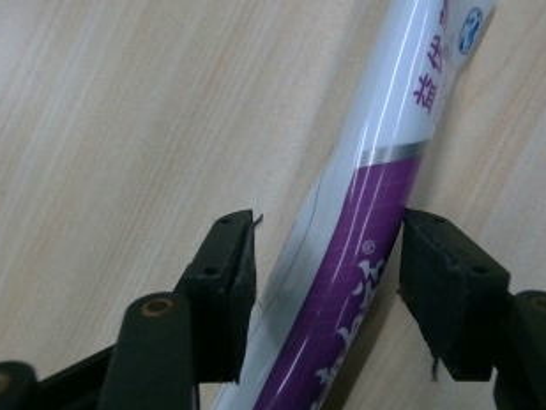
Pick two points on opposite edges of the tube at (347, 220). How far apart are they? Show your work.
Real size ≈ 2.4 cm
Edge pixels: (306, 202), (395, 241)
Apparent size = sqrt((395 - 306)^2 + (241 - 202)^2) = 97 px
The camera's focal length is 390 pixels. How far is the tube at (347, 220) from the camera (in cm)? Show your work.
Distance from the camera = focal length * real size / apparent size = 390 * 2.4 / 97 = 9.6 cm
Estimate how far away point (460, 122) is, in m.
0.123
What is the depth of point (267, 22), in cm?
13.7
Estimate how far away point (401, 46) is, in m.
0.101
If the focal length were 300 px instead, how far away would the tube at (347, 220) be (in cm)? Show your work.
Distance from the camera = focal length * real size / apparent size = 300 * 2.4 / 97 = 7.4 cm
